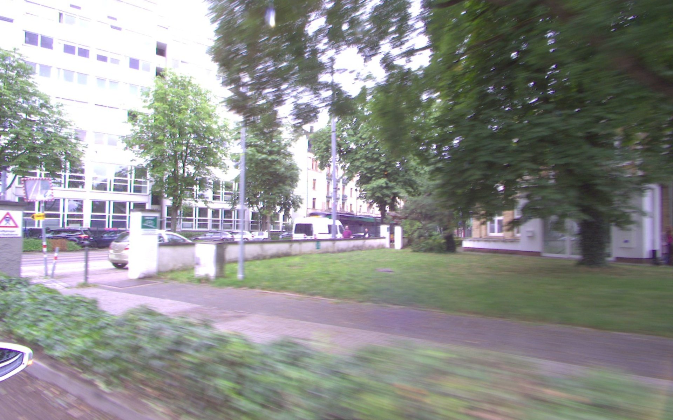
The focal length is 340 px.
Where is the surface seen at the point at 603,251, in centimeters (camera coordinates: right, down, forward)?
(924, 116, 1193)

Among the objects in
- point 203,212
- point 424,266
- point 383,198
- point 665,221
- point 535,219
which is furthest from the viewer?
point 203,212

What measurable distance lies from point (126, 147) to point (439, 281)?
38.8 meters

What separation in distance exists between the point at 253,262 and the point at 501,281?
813 cm

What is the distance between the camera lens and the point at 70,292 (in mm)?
7435

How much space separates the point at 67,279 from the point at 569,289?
13.1m

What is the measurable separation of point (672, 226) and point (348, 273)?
1329 cm

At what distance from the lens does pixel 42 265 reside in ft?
44.6

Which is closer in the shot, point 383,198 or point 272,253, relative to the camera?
point 272,253

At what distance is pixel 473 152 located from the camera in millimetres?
9195

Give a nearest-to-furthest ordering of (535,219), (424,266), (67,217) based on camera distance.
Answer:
(535,219) → (424,266) → (67,217)

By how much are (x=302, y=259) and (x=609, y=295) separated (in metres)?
10.1

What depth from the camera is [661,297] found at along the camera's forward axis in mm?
6263

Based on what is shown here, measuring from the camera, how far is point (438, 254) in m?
19.4

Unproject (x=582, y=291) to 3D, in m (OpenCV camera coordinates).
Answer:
(5.05, 1.49, 7.08)

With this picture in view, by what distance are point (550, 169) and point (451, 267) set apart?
14.9ft

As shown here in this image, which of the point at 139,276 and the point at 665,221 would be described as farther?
the point at 665,221

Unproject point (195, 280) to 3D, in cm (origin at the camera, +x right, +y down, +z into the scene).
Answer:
(-367, 161, 894)

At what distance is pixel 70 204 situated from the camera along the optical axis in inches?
1339

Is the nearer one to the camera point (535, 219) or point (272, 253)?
point (535, 219)

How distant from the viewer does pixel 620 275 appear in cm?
1014

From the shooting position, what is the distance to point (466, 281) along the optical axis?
331 inches

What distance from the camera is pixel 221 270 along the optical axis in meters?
8.97
